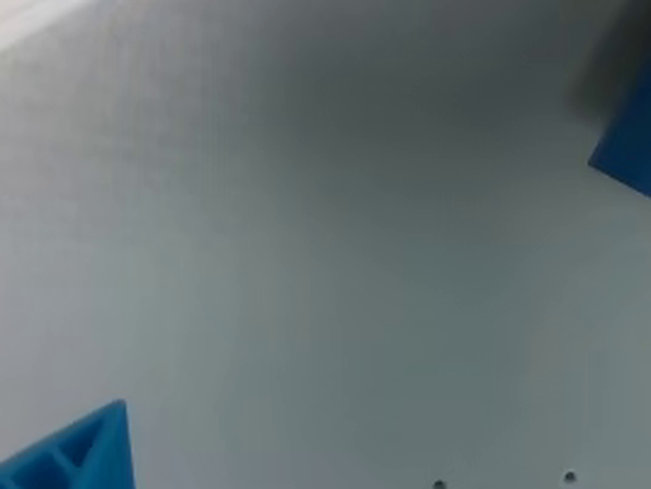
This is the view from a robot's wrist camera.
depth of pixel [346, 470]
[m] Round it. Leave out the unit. 0.40
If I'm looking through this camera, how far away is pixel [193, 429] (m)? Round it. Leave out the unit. 0.40
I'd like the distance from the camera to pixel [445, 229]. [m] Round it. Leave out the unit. 0.38
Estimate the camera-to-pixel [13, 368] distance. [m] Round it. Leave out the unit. 0.40
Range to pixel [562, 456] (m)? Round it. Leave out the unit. 0.40
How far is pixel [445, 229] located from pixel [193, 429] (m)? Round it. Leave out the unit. 0.09
